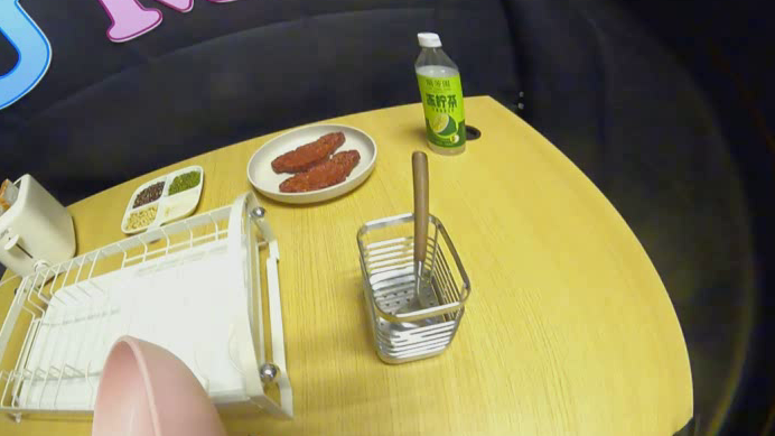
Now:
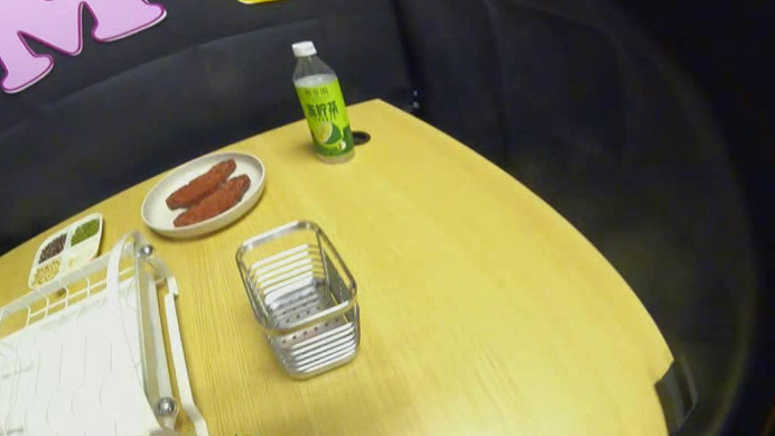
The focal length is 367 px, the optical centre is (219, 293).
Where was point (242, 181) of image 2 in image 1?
[352, 156]
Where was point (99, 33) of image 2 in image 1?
out of view
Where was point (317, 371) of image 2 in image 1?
[408, 359]
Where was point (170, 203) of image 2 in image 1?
[276, 166]
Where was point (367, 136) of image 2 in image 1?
[478, 132]
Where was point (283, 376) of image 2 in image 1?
[374, 357]
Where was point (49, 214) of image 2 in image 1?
[147, 161]
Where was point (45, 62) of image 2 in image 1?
[154, 16]
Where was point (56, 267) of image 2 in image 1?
[152, 213]
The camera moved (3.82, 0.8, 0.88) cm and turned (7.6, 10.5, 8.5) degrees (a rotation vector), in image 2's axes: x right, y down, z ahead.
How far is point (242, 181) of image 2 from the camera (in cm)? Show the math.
In image 1: (352, 156)
Lens distortion: too large to triangulate
Depth by eye ≈ 50.1 cm
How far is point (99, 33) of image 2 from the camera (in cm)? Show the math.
In image 1: out of view, so can't triangulate
Depth by eye ≈ 47.6 cm
